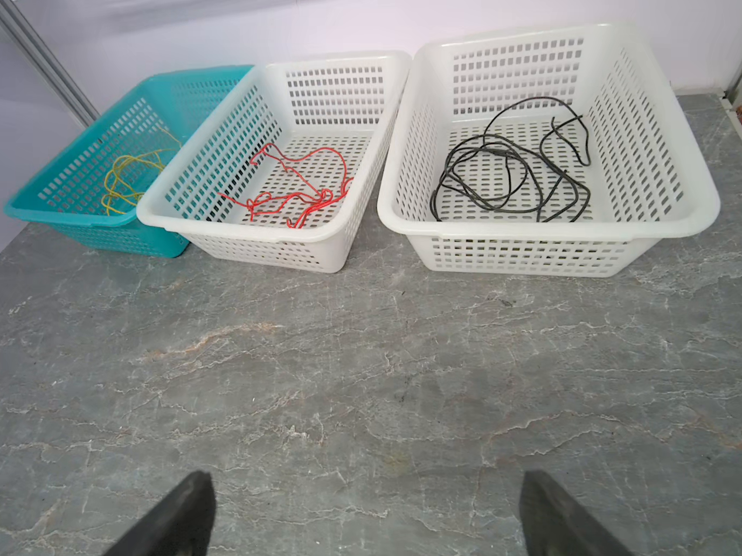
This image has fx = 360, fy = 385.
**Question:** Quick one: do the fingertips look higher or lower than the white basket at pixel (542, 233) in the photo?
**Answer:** In the photo, the fingertips appear lower than the white basket at pixel (542, 233).

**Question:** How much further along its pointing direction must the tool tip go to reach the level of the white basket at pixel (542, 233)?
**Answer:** Measured along the approach axis, the fingertips are short of the white basket at pixel (542, 233) by 8.1 inches.

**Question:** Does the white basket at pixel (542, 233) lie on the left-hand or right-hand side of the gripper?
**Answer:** Horizontally, the white basket at pixel (542, 233) is offset from the gripper to the right.

